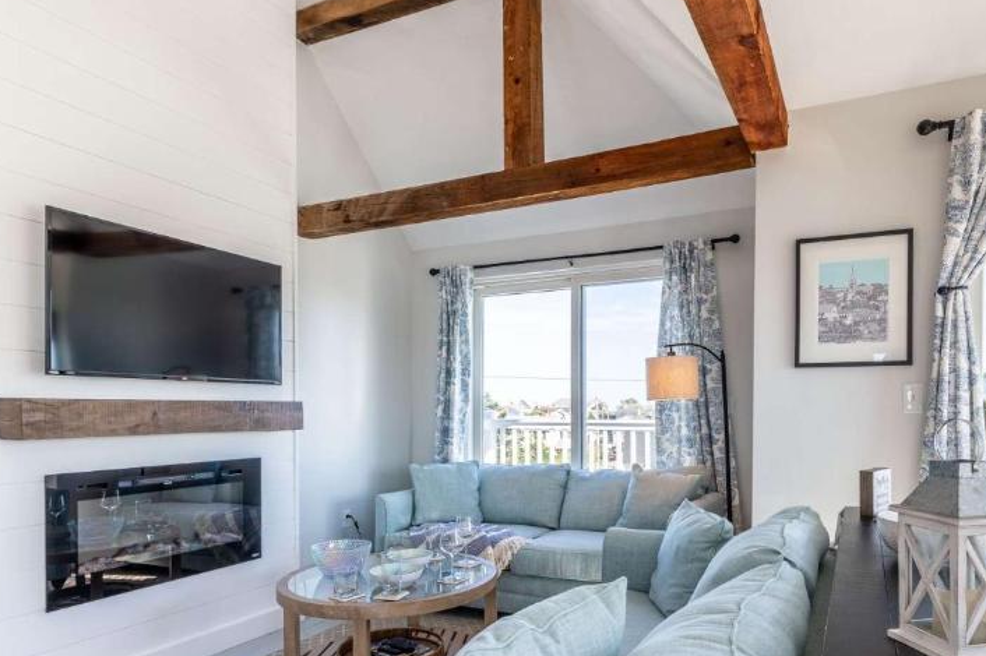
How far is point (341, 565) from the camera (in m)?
2.53
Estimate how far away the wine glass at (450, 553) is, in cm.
292.6
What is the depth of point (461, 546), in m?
2.99
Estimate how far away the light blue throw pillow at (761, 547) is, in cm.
165.7
